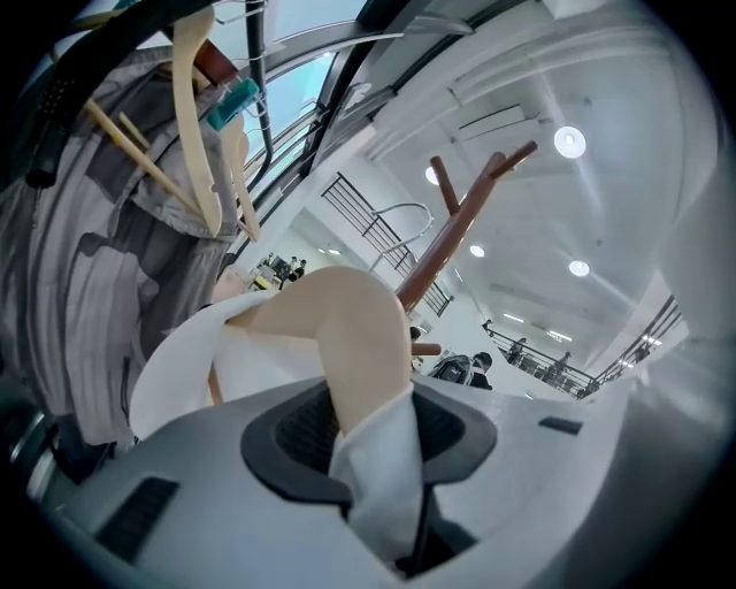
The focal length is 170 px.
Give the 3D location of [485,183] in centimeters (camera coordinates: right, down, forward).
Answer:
(19.5, -17.7, 22.1)

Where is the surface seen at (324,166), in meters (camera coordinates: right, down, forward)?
(-0.783, -2.418, 2.851)

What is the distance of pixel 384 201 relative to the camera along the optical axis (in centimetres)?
475.0

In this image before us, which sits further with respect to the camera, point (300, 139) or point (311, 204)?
point (311, 204)

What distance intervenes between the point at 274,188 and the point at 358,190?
309.5cm

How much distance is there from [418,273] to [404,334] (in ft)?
0.408

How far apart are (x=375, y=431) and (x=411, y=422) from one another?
0.019 m

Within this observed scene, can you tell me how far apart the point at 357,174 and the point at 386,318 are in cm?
518.5

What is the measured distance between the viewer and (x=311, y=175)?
2.787m

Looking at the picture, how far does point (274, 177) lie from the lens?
1646 millimetres

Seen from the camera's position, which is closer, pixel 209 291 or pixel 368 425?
pixel 368 425

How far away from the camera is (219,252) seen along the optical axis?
0.223 m

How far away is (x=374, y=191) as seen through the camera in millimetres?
4528

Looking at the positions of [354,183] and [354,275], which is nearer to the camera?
[354,275]

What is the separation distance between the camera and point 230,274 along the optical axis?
1.833m

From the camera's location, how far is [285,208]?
2.822 m

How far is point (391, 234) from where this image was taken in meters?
5.120

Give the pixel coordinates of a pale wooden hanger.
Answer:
[345, 333]
